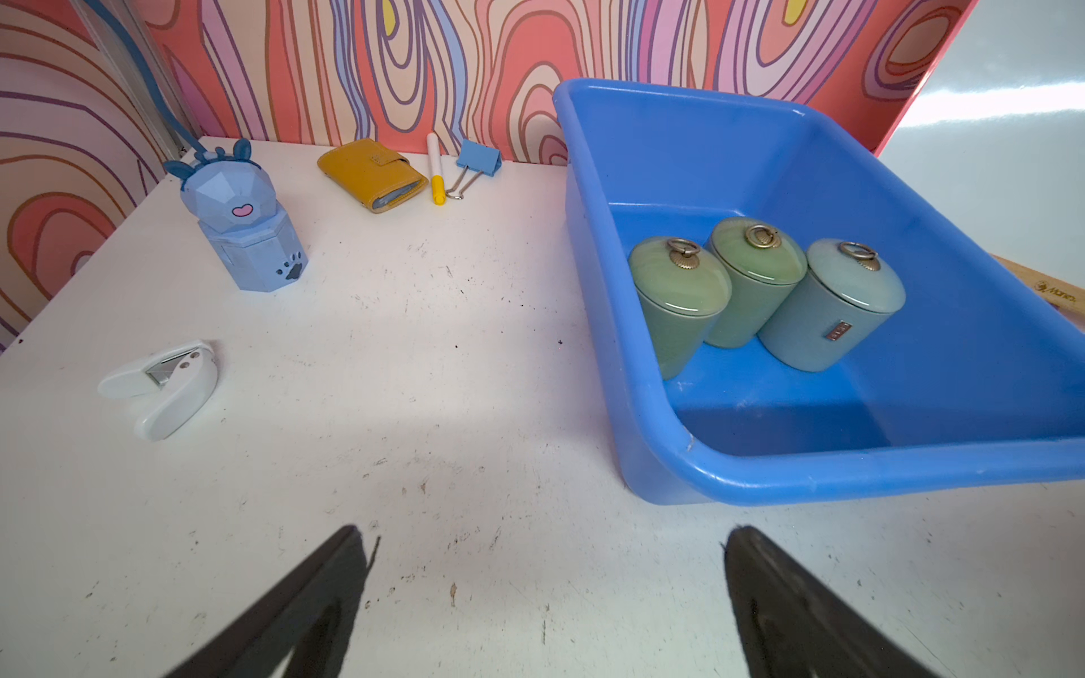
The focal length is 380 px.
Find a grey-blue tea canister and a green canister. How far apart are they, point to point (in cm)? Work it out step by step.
Grey-blue tea canister: at (849, 292), depth ≈ 29.5 cm
Green canister: at (763, 257), depth ≈ 30.0 cm
Offset in the image plane ≈ 7.0 cm
Depth offset = 30.0 - 29.5 = 0.5 cm
Distance = √(offset in the image plane² + depth offset²) = √(7.0² + 0.5²) = 7.0 cm
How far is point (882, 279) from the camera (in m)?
0.299
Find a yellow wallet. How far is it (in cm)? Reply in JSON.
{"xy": [370, 170], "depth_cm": 42.7}
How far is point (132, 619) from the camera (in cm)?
19.9
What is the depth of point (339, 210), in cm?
41.4
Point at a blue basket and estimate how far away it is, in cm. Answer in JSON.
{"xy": [951, 403], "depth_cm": 29.0}
